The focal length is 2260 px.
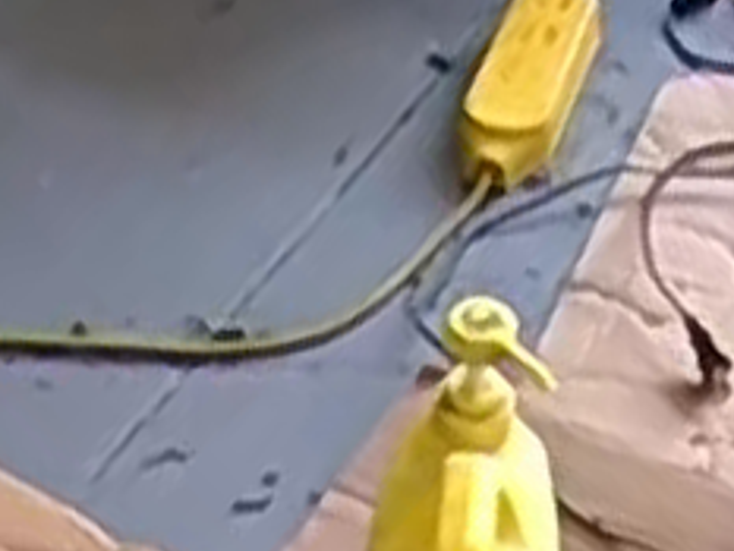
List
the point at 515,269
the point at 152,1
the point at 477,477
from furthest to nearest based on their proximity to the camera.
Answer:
the point at 152,1 → the point at 515,269 → the point at 477,477

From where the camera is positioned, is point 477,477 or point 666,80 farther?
point 666,80

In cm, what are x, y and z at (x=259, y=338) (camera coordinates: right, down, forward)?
(-5.9, 3.5, 125.3)

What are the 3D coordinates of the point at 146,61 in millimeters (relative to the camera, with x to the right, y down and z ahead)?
(-137, -133, 1424)

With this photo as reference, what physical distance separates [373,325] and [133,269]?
0.506 feet

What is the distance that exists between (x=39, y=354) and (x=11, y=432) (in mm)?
59

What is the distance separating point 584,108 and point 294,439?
337 mm

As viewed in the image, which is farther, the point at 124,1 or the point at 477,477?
the point at 124,1

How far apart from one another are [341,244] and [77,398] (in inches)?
7.57

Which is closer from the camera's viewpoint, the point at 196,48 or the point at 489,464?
the point at 489,464

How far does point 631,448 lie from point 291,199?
28.7 cm

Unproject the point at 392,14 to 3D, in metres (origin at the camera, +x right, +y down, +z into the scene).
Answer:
(0.017, -0.170, 1.485)

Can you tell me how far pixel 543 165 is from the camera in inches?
53.20

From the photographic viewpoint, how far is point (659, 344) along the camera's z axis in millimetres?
1229

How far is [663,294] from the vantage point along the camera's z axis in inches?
49.51

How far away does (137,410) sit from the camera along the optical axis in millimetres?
1205

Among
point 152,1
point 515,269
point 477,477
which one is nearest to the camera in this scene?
point 477,477

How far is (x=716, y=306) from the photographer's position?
1.251 metres

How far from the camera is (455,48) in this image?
1463 mm

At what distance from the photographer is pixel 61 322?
4.295ft

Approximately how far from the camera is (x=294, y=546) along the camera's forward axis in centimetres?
112.4

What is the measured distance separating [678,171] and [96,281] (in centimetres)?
35.1

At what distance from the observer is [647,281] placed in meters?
1.267
